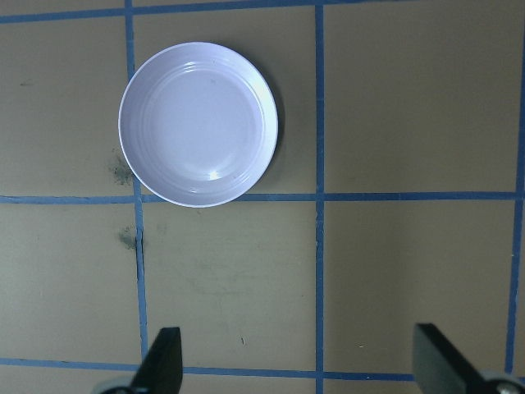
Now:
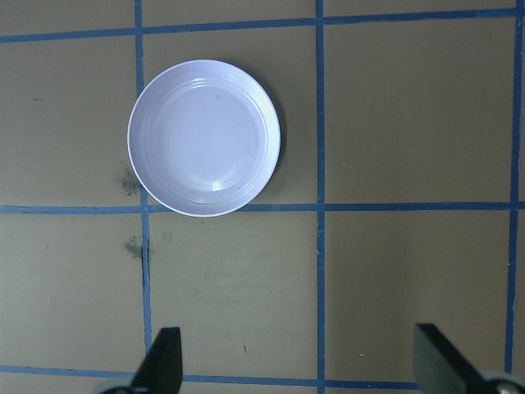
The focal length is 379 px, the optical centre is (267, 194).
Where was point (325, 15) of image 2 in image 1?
out of view
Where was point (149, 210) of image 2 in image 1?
[143, 200]
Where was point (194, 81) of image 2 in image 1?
[187, 65]
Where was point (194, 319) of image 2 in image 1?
[190, 311]
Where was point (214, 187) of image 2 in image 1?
[210, 176]
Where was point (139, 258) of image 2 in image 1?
[132, 250]
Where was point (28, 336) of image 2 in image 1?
[21, 329]
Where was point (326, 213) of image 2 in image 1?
[325, 202]
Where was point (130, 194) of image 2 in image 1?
[122, 183]
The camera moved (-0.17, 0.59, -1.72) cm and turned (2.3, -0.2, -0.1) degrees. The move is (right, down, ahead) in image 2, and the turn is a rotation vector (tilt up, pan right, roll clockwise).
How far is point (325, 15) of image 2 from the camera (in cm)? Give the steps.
In image 1: out of view, so can't triangulate
Depth ≈ 48.7 cm
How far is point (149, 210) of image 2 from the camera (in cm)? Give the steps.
In image 1: (143, 200)
Lens distortion: small
With the camera's turn undone = (143, 200) rotated by (-2.3, 0.2, 0.1) degrees = (144, 215)
Disparity in x = 144 - 149 = -5 px, too small to triangulate
Depth ≈ 52.5 cm
